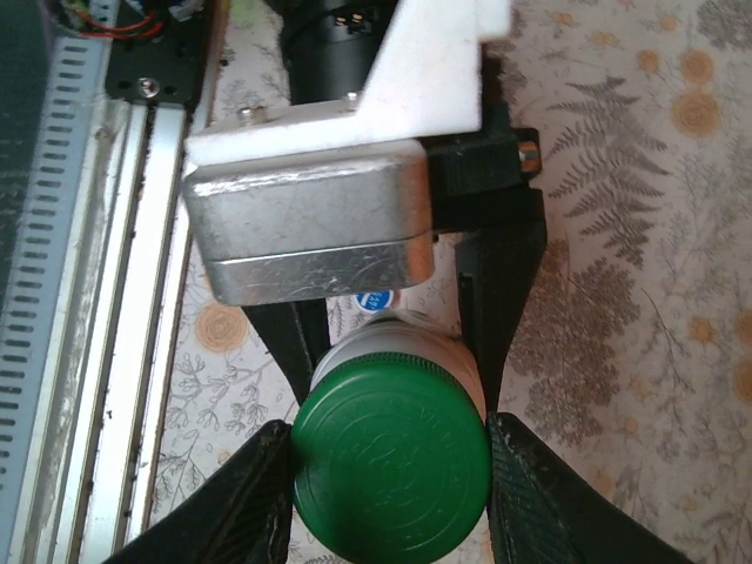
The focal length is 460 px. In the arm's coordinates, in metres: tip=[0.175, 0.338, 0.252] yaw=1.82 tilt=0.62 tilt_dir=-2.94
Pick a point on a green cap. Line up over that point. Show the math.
Green cap: pixel (393, 457)
Spot straight below the gripper: (387, 439)
Gap right in the picture ≈ 0.001 m
Gap up in the picture ≈ -0.001 m
Picture right, in the arm's axes = (cos(yaw), sin(yaw)) = (cos(1.82), sin(1.82)) = (-0.247, 0.969)
Picture up, in the arm's axes = (-sin(yaw), cos(yaw)) = (-0.969, -0.247)
Move = gap right · picture right + gap up · picture up = 0.001 · (-0.247, 0.969) + (-0.001) · (-0.969, -0.247) = (0.001, 0.001) m
New position = tip + move = (0.175, 0.338) + (0.001, 0.001) = (0.176, 0.339) m
Distance to move = √(0.001² + 0.001²) = 0.001 m
Lined up before the move (within 0.02 m)? 0.001 < 0.02, so yes
